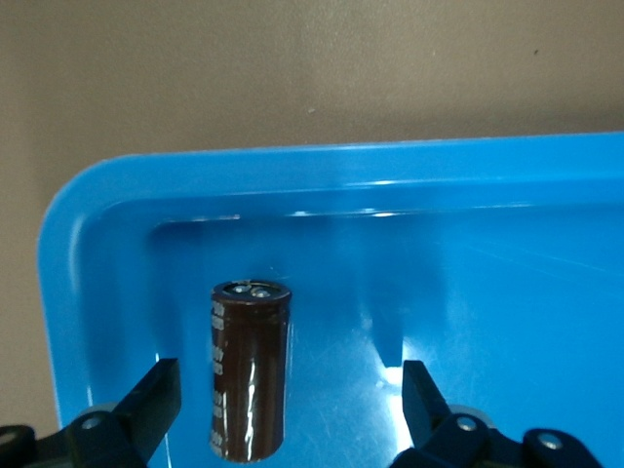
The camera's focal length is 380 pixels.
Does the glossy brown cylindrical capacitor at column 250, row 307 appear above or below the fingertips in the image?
above
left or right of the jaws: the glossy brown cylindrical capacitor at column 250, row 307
left
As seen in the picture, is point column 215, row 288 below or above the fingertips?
above
